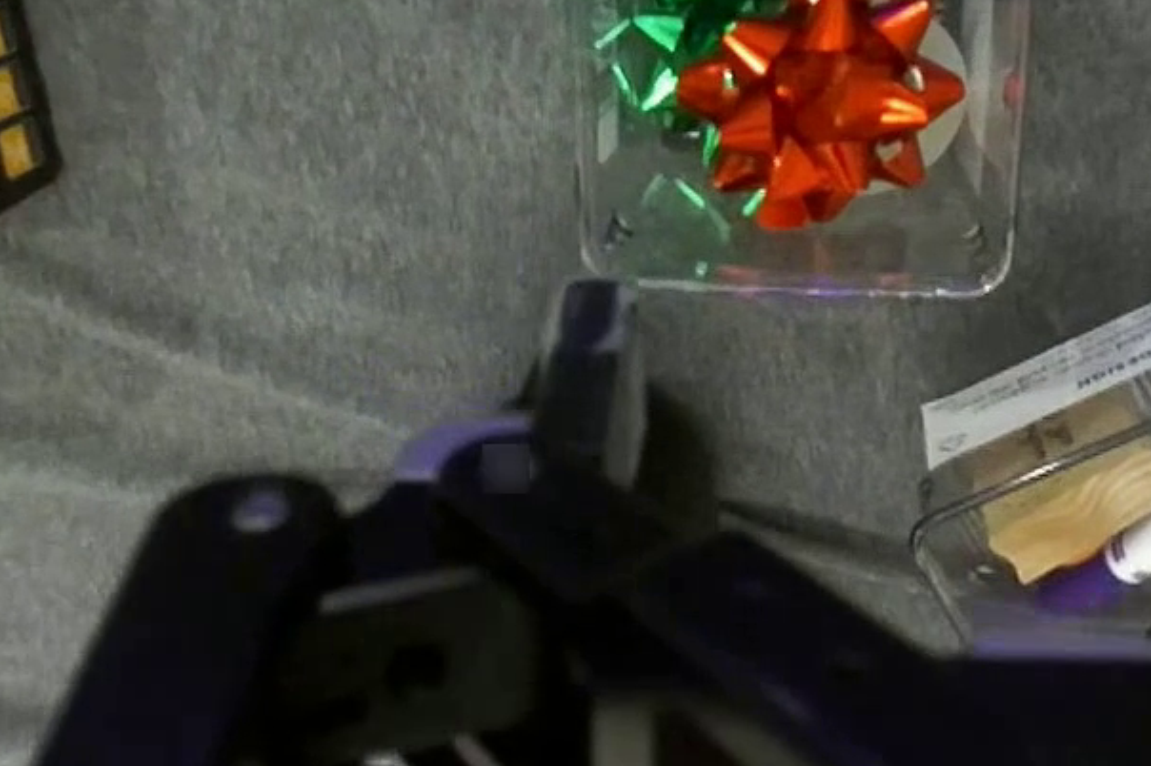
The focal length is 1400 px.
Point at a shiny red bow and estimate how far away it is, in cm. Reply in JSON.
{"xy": [814, 88], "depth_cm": 33.5}
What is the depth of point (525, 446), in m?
0.117
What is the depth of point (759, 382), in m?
0.431
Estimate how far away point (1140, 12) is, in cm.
38.2
